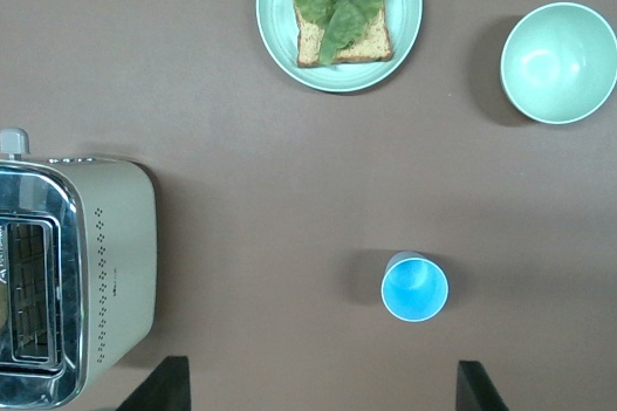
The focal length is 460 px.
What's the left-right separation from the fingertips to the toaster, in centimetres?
left: 26.6
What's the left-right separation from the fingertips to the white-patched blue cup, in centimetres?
right: 9.1
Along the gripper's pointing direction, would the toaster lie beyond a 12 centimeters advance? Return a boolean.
True
